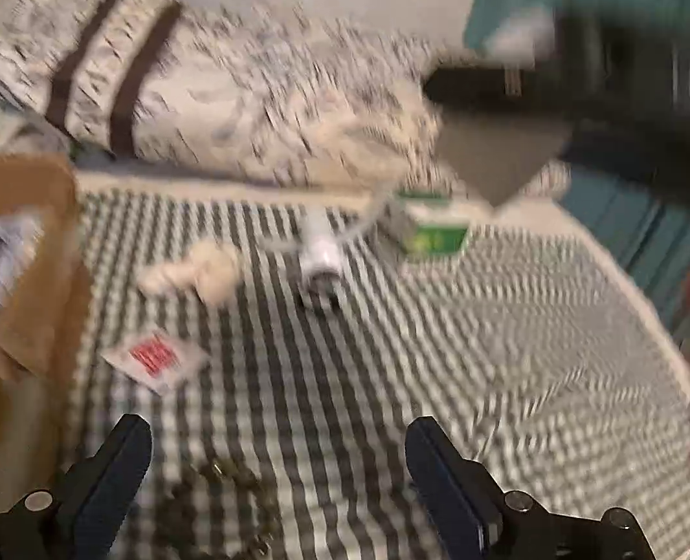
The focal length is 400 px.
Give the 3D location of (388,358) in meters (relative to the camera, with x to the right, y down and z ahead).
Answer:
(0.040, 0.070, 0.352)

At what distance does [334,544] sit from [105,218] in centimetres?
41.5

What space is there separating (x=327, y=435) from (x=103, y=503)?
0.731 ft

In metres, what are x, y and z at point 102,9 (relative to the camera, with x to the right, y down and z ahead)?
(-0.306, -0.388, 0.378)

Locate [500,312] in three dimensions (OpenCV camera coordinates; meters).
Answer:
(0.190, 0.036, 0.459)

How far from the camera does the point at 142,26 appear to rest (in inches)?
15.71

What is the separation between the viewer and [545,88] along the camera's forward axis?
0.077 m

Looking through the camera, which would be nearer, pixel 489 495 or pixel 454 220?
pixel 489 495

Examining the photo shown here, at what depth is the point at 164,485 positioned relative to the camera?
0.211m

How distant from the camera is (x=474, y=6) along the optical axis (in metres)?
1.102

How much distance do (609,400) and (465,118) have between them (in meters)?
0.441

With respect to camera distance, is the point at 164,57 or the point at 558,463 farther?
the point at 164,57

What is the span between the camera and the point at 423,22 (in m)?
1.122

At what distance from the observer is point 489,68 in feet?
0.290

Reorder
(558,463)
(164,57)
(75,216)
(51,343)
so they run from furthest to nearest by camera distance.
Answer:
(164,57) > (558,463) > (75,216) > (51,343)

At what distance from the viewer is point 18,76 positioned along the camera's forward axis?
341 mm

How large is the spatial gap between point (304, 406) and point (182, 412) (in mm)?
92

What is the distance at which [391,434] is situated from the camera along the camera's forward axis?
0.945 ft

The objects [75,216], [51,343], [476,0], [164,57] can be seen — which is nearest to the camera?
[51,343]

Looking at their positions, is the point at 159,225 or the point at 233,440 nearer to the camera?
the point at 233,440

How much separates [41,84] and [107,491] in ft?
1.741

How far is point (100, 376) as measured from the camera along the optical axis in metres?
0.254

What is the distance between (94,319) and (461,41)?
55.34 inches
